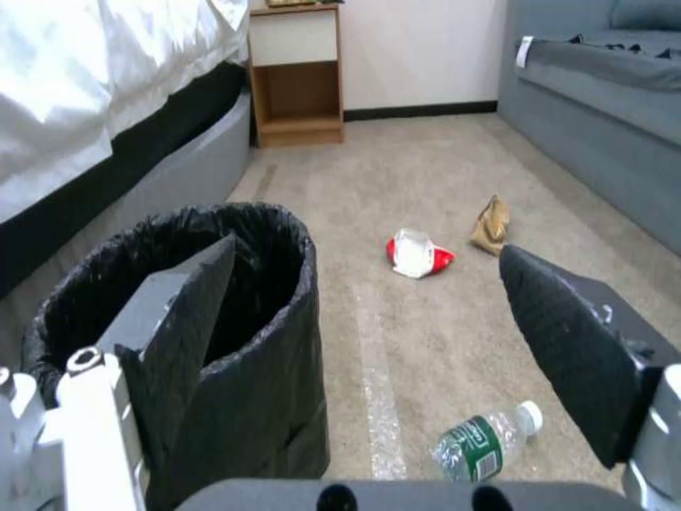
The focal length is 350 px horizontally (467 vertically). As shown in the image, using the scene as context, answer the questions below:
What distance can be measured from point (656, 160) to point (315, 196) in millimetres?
916

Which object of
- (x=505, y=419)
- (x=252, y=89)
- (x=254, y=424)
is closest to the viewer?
(x=254, y=424)

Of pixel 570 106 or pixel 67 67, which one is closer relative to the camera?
pixel 67 67

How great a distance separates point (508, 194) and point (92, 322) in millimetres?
1115

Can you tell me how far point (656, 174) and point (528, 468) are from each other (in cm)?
70.6

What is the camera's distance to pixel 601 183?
1033mm

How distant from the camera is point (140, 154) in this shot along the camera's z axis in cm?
78.2

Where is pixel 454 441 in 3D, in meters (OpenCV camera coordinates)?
(0.147, 0.181, 0.446)

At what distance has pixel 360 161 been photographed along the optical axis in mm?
1402

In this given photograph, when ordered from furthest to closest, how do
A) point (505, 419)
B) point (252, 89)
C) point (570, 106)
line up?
point (252, 89), point (570, 106), point (505, 419)

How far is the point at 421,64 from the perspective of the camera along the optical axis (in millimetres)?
1779

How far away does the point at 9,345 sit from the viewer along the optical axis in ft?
1.773

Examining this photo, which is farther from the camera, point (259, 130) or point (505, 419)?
point (259, 130)

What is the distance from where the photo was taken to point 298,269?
0.395m

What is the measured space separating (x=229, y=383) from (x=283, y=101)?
1.695 m

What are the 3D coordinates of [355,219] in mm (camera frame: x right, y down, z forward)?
(44, -79, 1045)

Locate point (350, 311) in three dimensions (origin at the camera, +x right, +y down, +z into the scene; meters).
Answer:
(0.021, 0.092, 0.743)

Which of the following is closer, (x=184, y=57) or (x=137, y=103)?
(x=137, y=103)

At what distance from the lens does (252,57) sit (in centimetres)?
146.8

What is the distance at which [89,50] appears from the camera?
0.544 meters

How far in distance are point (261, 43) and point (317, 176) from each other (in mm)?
523

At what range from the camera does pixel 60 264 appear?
610mm

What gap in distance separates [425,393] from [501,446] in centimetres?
15.3
